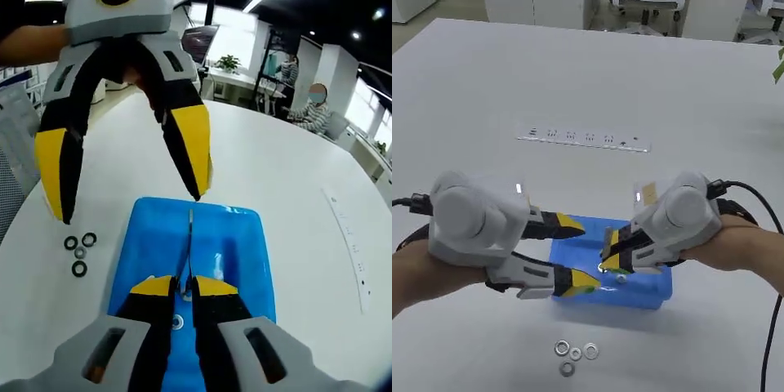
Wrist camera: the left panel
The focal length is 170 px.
How far apart, point to point, are the spot at pixel (197, 190) and the container seen at (238, 245), in m? -> 0.123
Estimate how far from the lens the container seen at (238, 245) is. [m] -> 0.184
closer to camera: the spot at pixel (268, 69) or the spot at pixel (211, 107)? -> spot at pixel (211, 107)
What's the length of the vector from the spot at pixel (237, 239) to the spot at pixel (268, 69), in m? -> 1.824
The spot at pixel (197, 190) and the spot at pixel (50, 254): which one is nearer to the camera? -> spot at pixel (197, 190)
Next: the spot at pixel (107, 274) or the spot at pixel (267, 161), which is closer to the camera? -> spot at pixel (107, 274)
